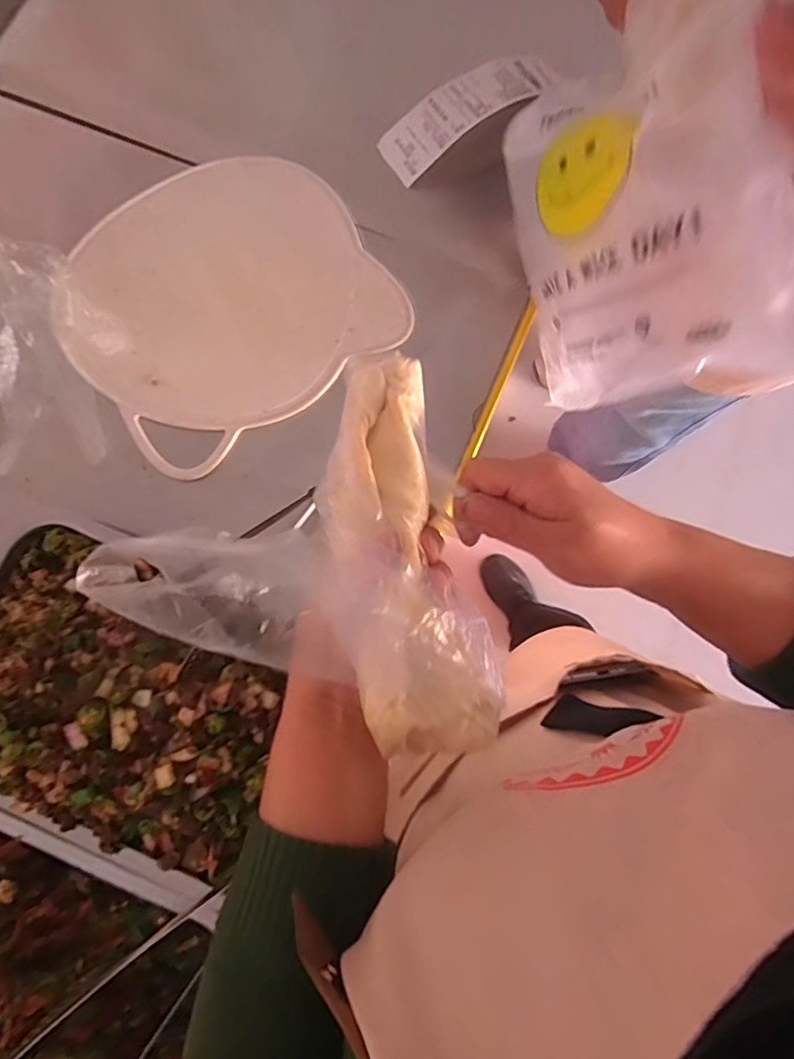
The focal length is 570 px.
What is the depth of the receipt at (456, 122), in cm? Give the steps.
Endpoints: (400, 183), (540, 59)
Actual size ≈ 18.2 cm
Apparent size = √((540 − 400)² + (183 − 59)²) = 187 px
Distance = focal length × actual size / apparent size = 570 × 18.2 / 187 = 55.5 cm
